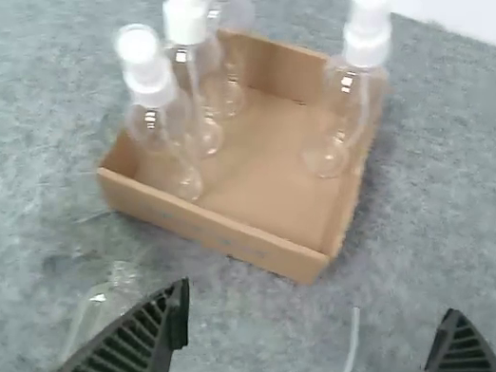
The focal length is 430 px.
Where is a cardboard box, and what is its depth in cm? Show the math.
Position in the image: (266, 213)
Endpoints: (205, 245), (283, 44)
Span in pixels = √((283 - 205)² + (245 - 44)²) = 216 px
Physical span ≈ 16.4 cm
Depth = focal length × physical span / span in pixels = 430 × 16.4 / 216 = 32.6 cm
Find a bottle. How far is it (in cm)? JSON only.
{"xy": [354, 78], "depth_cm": 24.2}
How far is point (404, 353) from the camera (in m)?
0.28
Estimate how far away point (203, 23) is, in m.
0.25
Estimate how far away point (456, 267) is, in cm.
30.4
